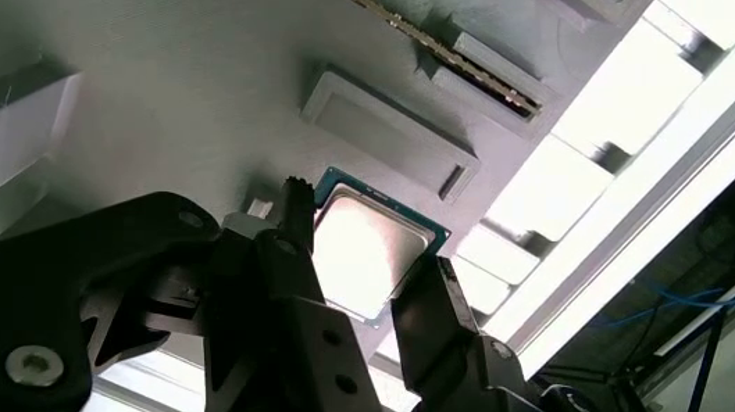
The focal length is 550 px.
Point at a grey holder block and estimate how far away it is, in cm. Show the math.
Pixel: (384, 129)
Endpoints: (314, 89), (469, 181)
Size in pixels = sqrt((469 - 314)**2 + (181 - 89)**2) = 180 px
Physical size ~ 5.8 cm
Depth = focal length * physical size / size in pixels = 550 * 5.8 / 180 = 17.7 cm
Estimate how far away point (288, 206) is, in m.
0.137
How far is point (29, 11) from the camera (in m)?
0.167
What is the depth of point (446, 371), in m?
0.127
